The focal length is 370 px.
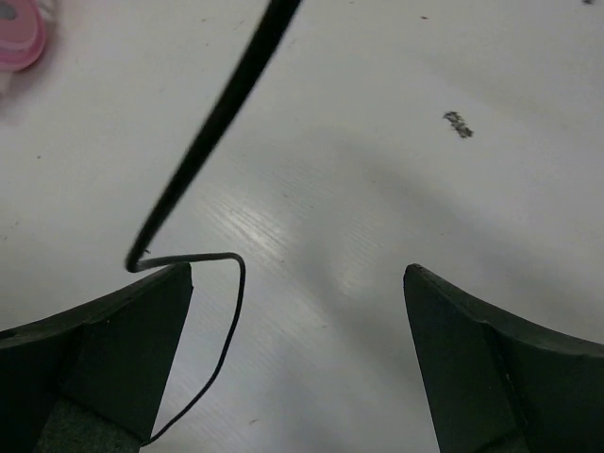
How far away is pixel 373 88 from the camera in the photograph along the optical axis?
326 millimetres

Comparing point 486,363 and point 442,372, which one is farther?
point 442,372

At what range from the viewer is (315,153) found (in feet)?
1.029

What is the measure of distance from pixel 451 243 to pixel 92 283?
289 millimetres

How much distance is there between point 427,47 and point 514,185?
0.488ft

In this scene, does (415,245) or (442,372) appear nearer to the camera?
(442,372)

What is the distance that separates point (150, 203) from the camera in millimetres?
322

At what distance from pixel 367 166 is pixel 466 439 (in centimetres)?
23.6

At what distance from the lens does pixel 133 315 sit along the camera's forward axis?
102 mm

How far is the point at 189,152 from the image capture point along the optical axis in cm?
33.3

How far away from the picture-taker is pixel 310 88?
0.336m

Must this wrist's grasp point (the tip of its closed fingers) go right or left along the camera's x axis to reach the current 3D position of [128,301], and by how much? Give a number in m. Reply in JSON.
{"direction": "left", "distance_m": 0.043}

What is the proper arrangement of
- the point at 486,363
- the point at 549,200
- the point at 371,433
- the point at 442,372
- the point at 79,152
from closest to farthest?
the point at 486,363 → the point at 442,372 → the point at 371,433 → the point at 549,200 → the point at 79,152

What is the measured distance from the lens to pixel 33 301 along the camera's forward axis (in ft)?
1.011

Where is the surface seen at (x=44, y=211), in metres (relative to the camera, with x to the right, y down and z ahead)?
(-0.243, -0.011, 0.336)

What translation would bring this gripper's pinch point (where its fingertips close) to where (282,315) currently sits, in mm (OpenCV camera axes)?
(-15, 49, 125)

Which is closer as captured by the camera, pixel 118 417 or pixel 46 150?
pixel 118 417

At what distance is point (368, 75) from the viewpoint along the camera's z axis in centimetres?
33.2

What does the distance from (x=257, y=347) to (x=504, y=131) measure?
256mm

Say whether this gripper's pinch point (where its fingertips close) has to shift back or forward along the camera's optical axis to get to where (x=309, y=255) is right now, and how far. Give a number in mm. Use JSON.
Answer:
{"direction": "forward", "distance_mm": 137}

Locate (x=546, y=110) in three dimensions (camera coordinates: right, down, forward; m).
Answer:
(0.191, -0.091, 0.295)

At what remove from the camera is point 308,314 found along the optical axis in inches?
10.68

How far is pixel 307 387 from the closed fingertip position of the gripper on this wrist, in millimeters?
142

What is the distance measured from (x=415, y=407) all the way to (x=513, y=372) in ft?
0.653

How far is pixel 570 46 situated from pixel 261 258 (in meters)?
0.314

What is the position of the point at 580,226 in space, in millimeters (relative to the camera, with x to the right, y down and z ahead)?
(194, 2, 263)

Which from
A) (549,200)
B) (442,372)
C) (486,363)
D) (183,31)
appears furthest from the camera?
(183,31)
